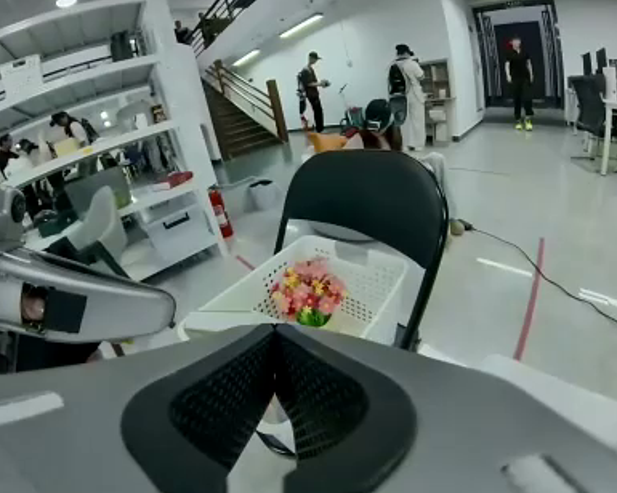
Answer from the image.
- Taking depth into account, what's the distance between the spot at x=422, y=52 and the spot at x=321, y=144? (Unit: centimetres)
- 302.9 cm
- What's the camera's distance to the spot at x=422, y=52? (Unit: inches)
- 112.7 in
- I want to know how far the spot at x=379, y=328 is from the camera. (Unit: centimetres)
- 37.3 cm
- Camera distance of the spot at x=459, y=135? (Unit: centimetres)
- 323.2 cm
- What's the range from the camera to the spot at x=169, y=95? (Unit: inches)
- 51.3 in
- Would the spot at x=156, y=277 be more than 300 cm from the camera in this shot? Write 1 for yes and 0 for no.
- 0
